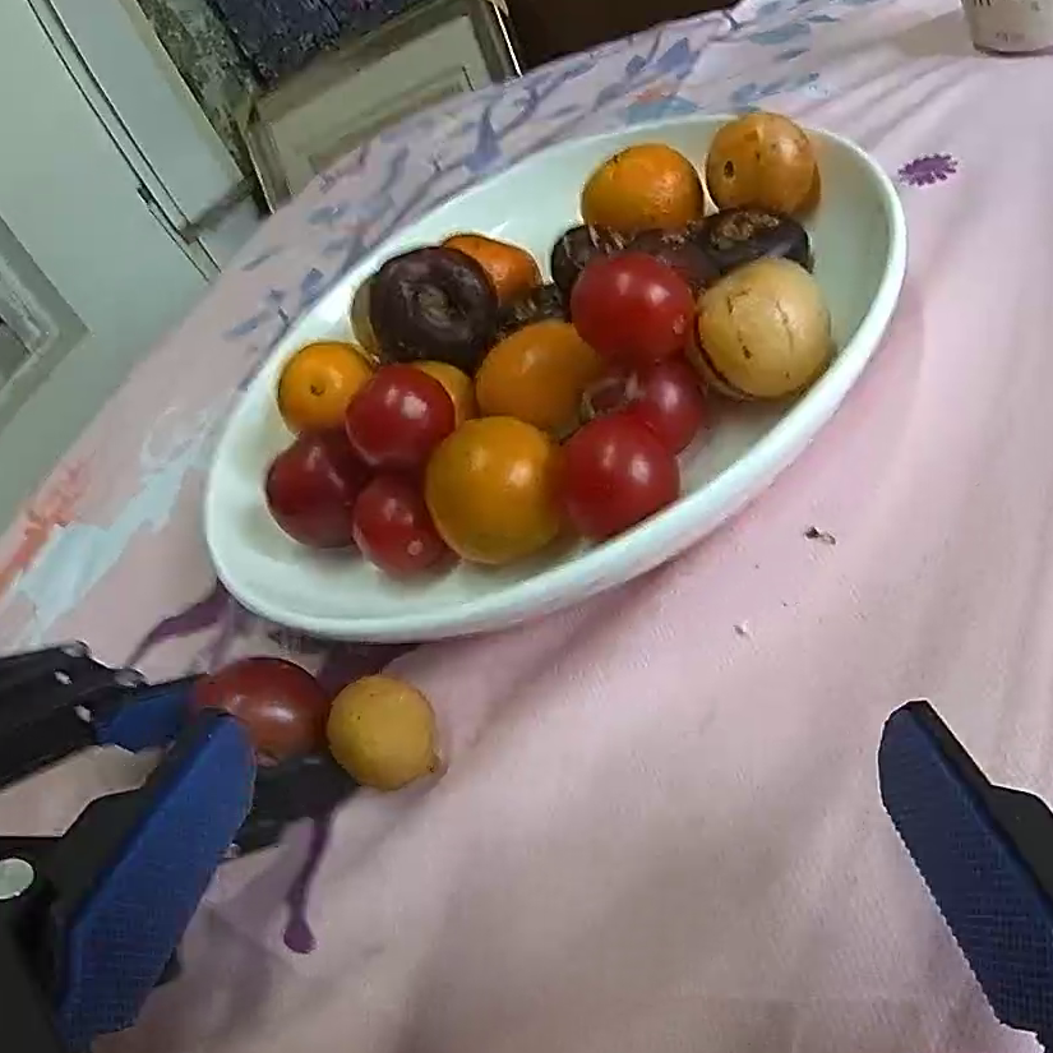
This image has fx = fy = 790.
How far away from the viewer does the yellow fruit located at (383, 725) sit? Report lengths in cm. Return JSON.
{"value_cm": 17.5}
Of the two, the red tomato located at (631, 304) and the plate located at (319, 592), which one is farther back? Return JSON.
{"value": "plate"}
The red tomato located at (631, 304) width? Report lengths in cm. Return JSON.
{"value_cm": 3.1}
